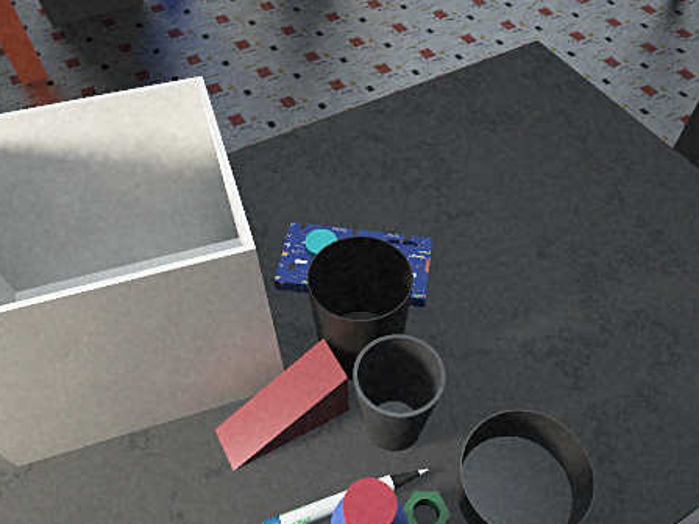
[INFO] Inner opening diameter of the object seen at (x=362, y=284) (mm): 80
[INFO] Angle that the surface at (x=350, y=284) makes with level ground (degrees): 87
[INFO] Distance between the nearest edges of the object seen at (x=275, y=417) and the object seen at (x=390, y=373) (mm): 10
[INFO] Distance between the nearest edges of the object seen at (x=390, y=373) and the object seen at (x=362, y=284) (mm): 9
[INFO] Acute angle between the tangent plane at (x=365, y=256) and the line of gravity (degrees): 2
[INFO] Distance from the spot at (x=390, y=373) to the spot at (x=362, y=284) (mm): 94
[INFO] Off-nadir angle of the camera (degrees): 38
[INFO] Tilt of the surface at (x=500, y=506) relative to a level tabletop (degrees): 0
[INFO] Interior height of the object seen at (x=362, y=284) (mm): 104
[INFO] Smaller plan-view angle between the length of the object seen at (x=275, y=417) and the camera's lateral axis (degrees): 29
